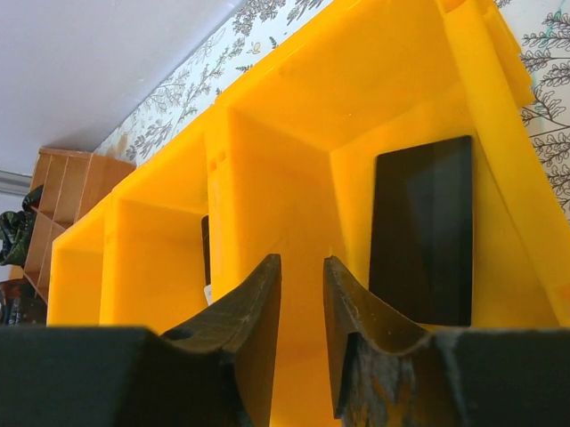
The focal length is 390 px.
**Question:** What's the range from the camera to the point at (x=197, y=260)?
1: 28.7 cm 2: 10.0 cm 3: 48.6 cm 4: 17.0 cm
**Answer:** 1

**Question:** Distance between the point at (x=341, y=369) and the point at (x=341, y=82) please
1: 6.6 cm 2: 3.4 cm 3: 25.8 cm 4: 13.1 cm
**Answer:** 4

**Question:** In this picture, how far from the camera is the point at (x=341, y=82)?
1: 8.4 cm 2: 17.6 cm 3: 1.9 cm 4: 4.0 cm
**Answer:** 2

**Question:** How far back from the lens is the point at (x=411, y=141)?
1: 28.3 cm 2: 19.5 cm
**Answer:** 2

**Question:** How far is the point at (x=341, y=369) from where the picture was taken?
1: 2.4 cm 2: 3.7 cm 3: 5.7 cm 4: 8.9 cm
**Answer:** 4

**Question:** Quick one: how much further out is the point at (x=161, y=262) than the point at (x=344, y=244)?
1: 9.0 cm 2: 5.5 cm
**Answer:** 2

